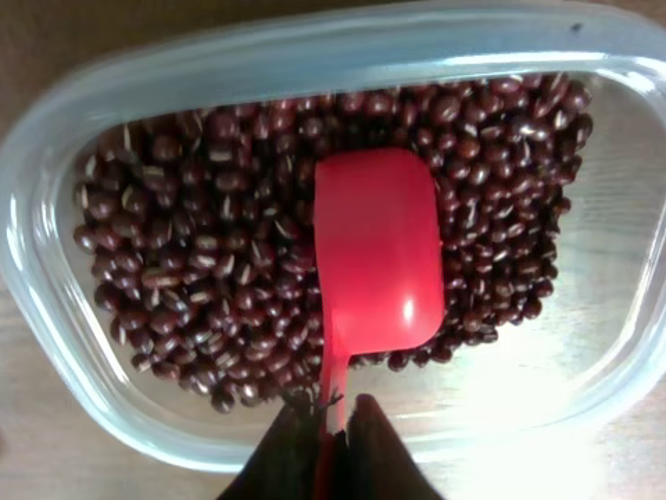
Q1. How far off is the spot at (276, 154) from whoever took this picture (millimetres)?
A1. 114

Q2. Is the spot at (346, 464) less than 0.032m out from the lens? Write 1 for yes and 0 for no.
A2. 0

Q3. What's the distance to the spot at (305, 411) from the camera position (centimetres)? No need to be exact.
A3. 8

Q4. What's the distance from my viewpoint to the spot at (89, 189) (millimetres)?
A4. 104

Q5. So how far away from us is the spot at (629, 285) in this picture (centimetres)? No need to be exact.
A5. 20

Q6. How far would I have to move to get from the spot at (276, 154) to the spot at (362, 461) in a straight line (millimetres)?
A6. 75

